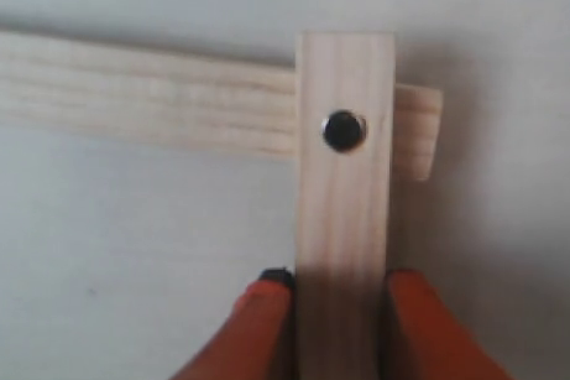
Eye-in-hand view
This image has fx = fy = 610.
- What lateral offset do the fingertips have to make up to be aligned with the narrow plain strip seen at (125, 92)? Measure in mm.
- Best guess: 43 millimetres to the left.
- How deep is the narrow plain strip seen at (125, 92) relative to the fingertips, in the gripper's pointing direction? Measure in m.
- About 0.017 metres, forward only.
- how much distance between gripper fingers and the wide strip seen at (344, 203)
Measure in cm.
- approx 2.7 centimetres
